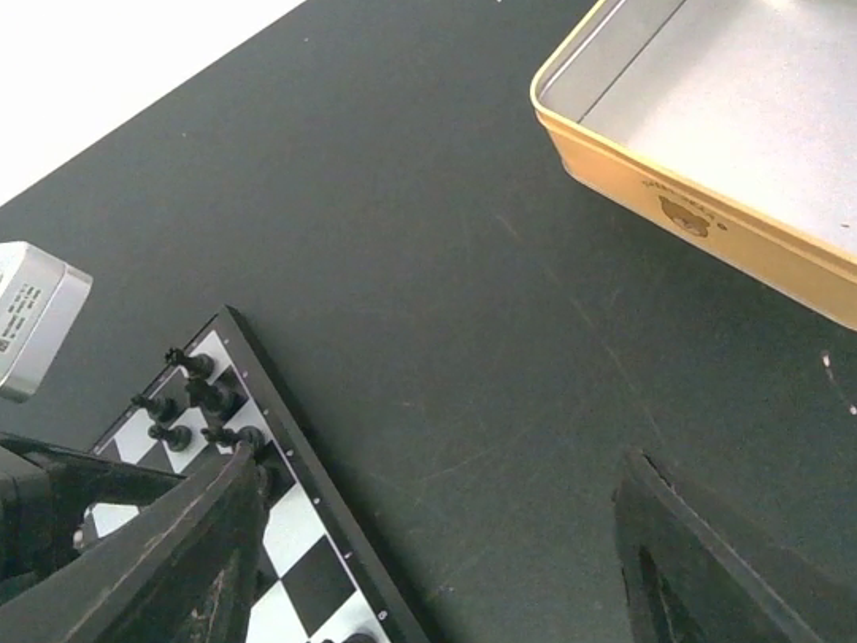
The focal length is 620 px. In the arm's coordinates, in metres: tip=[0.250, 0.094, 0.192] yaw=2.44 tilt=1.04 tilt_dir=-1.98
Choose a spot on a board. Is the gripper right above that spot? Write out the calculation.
Board: at (307, 524)
Spot straight below the gripper: (651, 571)
Offset right in the picture ≈ -0.155 m
Offset up in the picture ≈ 0.025 m
Picture right, in the arm's axes = (cos(yaw), sin(yaw)) = (cos(2.44), sin(2.44)) = (-0.764, 0.645)
Picture up, in the arm's axes = (-sin(yaw), cos(yaw)) = (-0.645, -0.764)
Move = offset right · picture right + offset up · picture up = -0.155 · (-0.764, 0.645) + 0.025 · (-0.645, -0.764) = (0.102, -0.119) m
Target = tip + move = (0.250, 0.094) + (0.102, -0.119) = (0.352, -0.025) m
Distance to move = √(0.102² + (-0.119)²) = 0.157 m
Lined up (within 0.02 m)? 0.157 ≥ 0.02, so no
